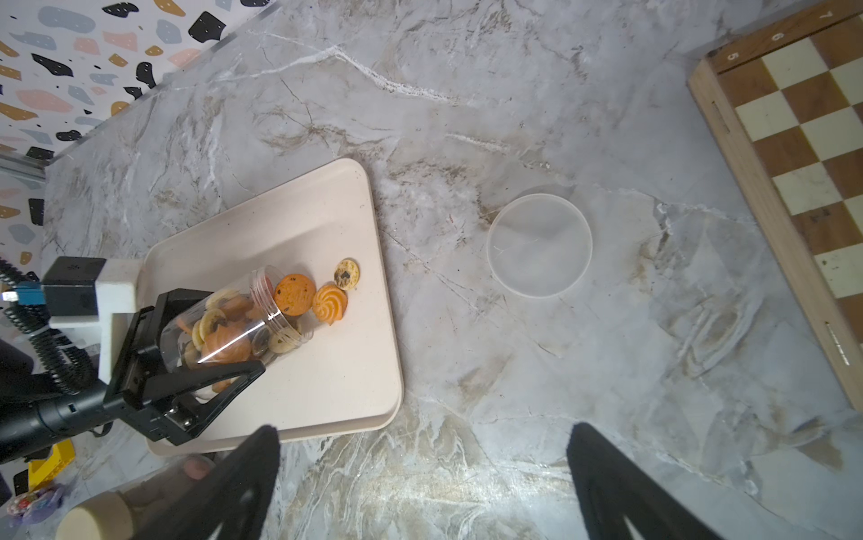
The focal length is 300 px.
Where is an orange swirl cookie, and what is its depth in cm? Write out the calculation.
Position in the image: (331, 299)
Edges: (314, 299), (345, 309)
Apparent size = sqrt((345 - 314)^2 + (309 - 299)^2) = 33 px
Physical size: about 3.5 cm
Distance = focal length * physical size / apparent size = 300 * 3.5 / 33 = 31.8 cm
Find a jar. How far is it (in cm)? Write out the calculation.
Position in the image: (235, 327)
Edges: (211, 294), (246, 360)
Apparent size = sqrt((246 - 211)^2 + (360 - 294)^2) = 75 px
Physical size: about 6.7 cm
Distance = focal length * physical size / apparent size = 300 * 6.7 / 75 = 26.8 cm
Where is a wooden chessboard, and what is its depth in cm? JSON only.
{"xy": [777, 87], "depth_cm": 20.0}
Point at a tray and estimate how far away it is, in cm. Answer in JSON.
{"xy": [334, 389], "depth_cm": 31.8}
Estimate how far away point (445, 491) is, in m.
0.271
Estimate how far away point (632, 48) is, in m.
0.261
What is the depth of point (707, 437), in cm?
21.3
